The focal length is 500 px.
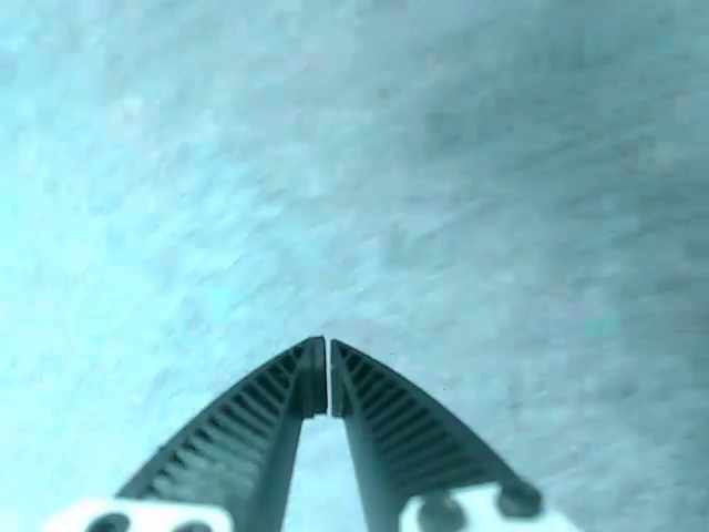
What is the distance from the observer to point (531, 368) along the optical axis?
21.6 centimetres

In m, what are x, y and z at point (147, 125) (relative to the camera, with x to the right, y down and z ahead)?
(-0.091, -0.063, 0.224)

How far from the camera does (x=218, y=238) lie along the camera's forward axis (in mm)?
227

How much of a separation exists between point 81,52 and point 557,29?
201 mm

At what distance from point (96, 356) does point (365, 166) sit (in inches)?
6.32

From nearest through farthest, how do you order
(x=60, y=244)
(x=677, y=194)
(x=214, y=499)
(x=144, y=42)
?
(x=214, y=499) → (x=677, y=194) → (x=144, y=42) → (x=60, y=244)

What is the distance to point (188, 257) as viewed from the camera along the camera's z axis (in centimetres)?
23.1

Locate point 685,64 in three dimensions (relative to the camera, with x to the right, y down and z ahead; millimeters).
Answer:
(126, -76, 188)

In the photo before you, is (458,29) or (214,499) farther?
(458,29)

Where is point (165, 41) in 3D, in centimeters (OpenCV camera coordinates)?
(-8.0, -9.7, 21.6)

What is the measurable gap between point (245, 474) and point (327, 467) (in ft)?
0.543

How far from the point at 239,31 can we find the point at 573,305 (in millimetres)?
180

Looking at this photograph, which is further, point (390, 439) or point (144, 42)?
point (144, 42)

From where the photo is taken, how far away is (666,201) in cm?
19.7

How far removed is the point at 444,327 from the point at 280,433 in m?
0.132

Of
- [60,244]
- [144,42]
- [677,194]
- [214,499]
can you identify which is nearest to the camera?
[214,499]

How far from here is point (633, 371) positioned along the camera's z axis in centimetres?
21.0

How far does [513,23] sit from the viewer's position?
0.195 metres

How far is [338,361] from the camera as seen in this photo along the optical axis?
12.4 cm

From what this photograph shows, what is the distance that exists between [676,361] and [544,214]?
0.082 meters

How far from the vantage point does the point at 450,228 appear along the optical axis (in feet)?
0.691

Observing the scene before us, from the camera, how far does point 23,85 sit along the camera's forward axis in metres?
0.229
